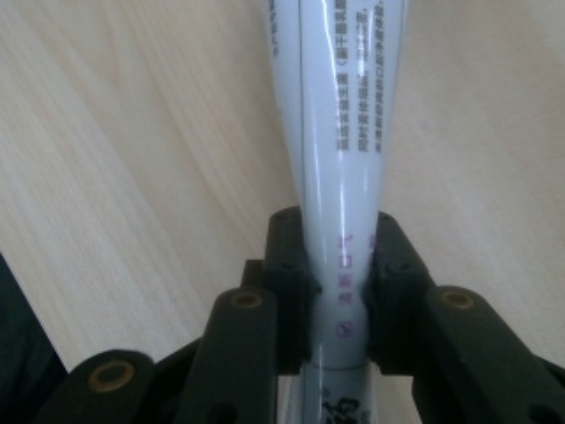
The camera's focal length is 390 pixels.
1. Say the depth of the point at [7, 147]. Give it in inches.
6.1 in
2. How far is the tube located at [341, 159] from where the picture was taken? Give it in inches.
3.2 in
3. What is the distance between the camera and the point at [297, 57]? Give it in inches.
3.2 in
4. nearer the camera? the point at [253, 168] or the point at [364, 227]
the point at [364, 227]
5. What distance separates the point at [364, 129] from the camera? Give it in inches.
3.2 in
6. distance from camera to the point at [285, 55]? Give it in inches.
3.3 in
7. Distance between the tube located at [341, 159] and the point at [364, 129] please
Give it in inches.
0.3 in
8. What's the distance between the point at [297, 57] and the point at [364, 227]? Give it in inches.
1.5 in
